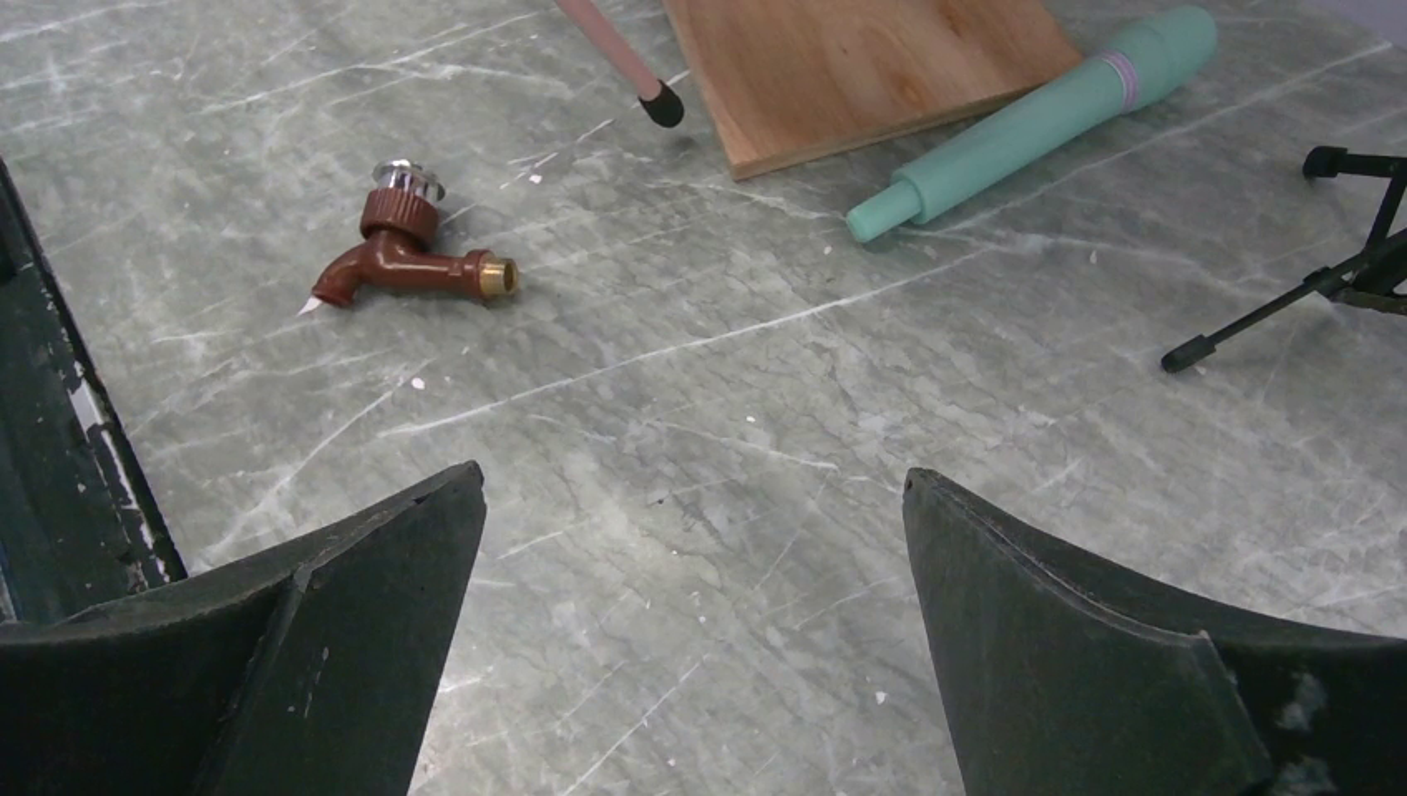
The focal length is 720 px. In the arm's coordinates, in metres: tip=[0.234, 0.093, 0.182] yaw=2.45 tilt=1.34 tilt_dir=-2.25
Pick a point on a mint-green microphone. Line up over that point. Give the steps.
Mint-green microphone: at (1160, 48)
Going straight down, the gripper lands at: (731, 625)
Gap right in the image ~ 0.238 m
Gap up in the image ~ 0.292 m
Image right, in the arm's axes = (cos(yaw), sin(yaw)) = (cos(2.45), sin(2.45)) = (-0.770, 0.638)
Image up, in the arm's axes = (-sin(yaw), cos(yaw)) = (-0.638, -0.770)
Move = gap right * image right + gap up * image up = 0.238 * (-0.770, 0.638) + 0.292 * (-0.638, -0.770) = (-0.370, -0.073) m
Target = tip + move = (0.234, 0.093) + (-0.370, -0.073) = (-0.136, 0.020) m
Distance to move = sqrt((-0.370)**2 + (-0.073)**2) = 0.377 m
Lined up before moving (within 0.02 m)? 0.377 >= 0.02, so no
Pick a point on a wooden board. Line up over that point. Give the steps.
Wooden board: at (828, 75)
Going straight down, the gripper lands at: (731, 625)
Gap right in the image ~ 0.062 m
Gap up in the image ~ 0.316 m
Image right, in the arm's axes = (cos(yaw), sin(yaw)) = (cos(2.45), sin(2.45)) = (-0.770, 0.638)
Image up, in the arm's axes = (-sin(yaw), cos(yaw)) = (-0.638, -0.770)
Move = gap right * image right + gap up * image up = 0.062 * (-0.770, 0.638) + 0.316 * (-0.638, -0.770) = (-0.249, -0.204) m
Target = tip + move = (0.234, 0.093) + (-0.249, -0.204) = (-0.015, -0.111) m
Distance to move = sqrt((-0.249)**2 + (-0.204)**2) = 0.322 m
Lined up before moving (within 0.02 m)? 0.322 >= 0.02, so no
